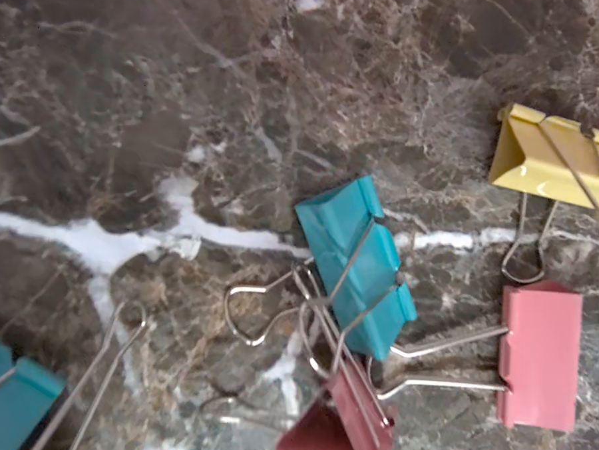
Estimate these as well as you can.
To bring the yellow clip at pixel (528, 167) to the middle of the view, should the image content be dragged left or right?
Left
In a mirrored, selfie-style preview of this shot, which way from the yellow clip at pixel (528, 167) is the teal clip at pixel (341, 217): right or left?
Right
